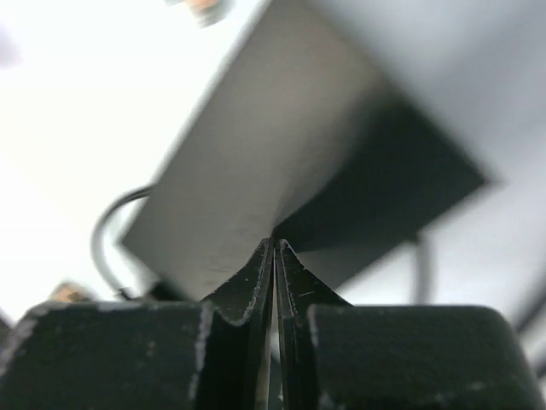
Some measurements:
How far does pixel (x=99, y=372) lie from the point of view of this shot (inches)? 1.2 inches.
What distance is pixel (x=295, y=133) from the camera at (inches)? 5.7 inches.
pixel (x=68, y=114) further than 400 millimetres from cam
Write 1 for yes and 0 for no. 0
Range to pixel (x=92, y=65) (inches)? 7.6 inches.
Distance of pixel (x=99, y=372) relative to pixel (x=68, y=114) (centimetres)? 22.7 centimetres.
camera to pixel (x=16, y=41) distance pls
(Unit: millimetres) 202 millimetres.
